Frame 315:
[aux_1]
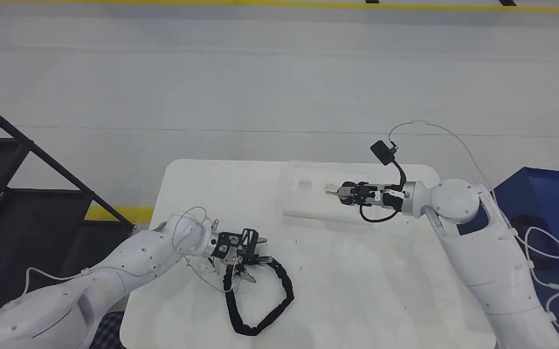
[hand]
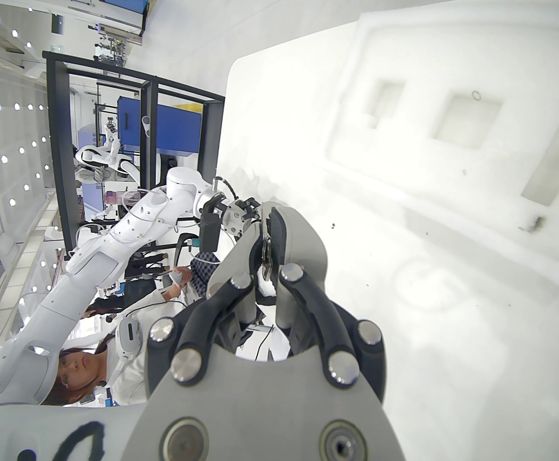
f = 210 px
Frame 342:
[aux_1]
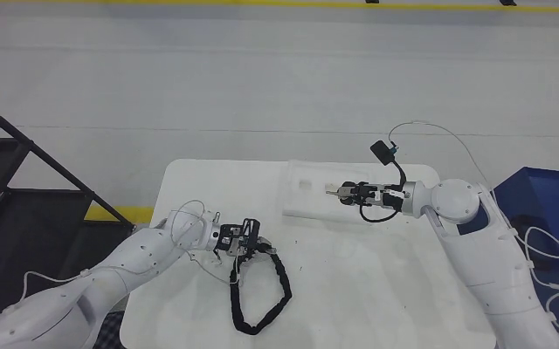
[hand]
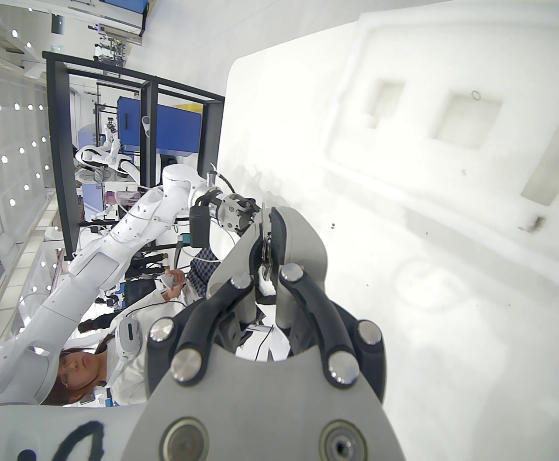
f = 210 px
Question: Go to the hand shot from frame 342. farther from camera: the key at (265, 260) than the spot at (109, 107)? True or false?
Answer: False.

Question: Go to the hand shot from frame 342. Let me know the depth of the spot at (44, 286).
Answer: 120.4 in.

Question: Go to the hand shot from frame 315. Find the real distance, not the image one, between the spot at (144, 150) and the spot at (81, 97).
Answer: 168.2 in.

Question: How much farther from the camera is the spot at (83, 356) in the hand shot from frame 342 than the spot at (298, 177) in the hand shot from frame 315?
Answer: 10.6 in.

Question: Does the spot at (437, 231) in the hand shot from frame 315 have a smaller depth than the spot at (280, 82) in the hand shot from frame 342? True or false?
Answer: True.

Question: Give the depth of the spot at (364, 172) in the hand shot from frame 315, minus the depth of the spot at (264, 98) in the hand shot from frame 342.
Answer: -8.0 in.

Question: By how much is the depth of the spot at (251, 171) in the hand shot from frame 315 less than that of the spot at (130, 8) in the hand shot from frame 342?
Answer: 118.4 in.

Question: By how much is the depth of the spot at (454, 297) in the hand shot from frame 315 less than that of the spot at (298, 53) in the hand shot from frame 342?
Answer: 6.0 in.

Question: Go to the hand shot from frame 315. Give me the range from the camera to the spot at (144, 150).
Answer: 42.1 in.

